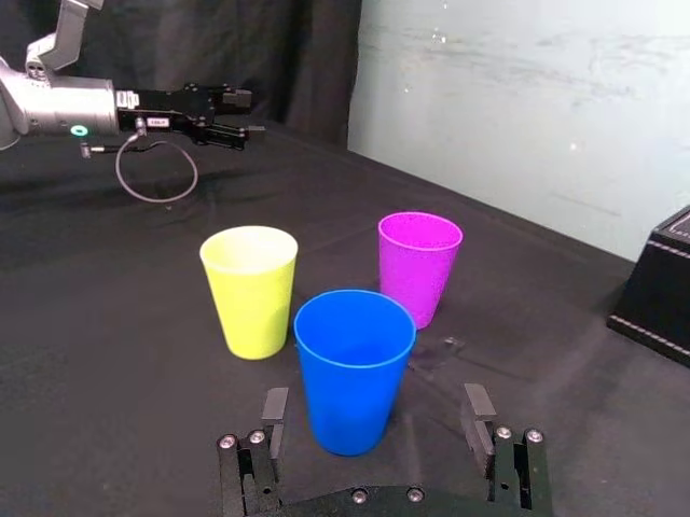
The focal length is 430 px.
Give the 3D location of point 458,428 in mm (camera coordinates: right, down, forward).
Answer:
(70, 104, 268)

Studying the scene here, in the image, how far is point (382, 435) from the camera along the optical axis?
0.26 metres

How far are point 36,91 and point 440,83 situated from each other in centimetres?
73.3

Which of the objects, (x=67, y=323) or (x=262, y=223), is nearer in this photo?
(x=67, y=323)

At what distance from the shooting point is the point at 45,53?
0.37 meters

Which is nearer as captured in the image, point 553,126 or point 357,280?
point 357,280

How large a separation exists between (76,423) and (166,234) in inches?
9.76

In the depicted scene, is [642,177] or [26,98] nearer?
[26,98]

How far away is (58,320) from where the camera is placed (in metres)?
0.33

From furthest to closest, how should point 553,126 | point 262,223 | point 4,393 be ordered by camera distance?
point 553,126 > point 262,223 > point 4,393

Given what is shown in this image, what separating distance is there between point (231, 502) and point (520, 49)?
2.746 ft

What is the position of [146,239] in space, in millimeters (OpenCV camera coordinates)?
(-216, -27, 450)

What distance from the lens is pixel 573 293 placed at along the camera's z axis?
411 mm

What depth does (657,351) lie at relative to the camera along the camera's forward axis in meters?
0.34

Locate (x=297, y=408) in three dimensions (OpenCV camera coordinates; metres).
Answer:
(-0.034, 0.093, 0.274)

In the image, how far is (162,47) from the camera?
80.4 centimetres

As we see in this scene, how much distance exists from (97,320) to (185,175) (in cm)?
33.4

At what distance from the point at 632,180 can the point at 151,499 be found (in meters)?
0.76

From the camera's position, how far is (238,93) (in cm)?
51.0

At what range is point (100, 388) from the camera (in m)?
0.28

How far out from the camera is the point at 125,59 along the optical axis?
787 millimetres

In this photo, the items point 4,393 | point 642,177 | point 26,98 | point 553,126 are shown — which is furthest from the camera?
point 553,126

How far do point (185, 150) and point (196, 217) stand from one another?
0.876 feet
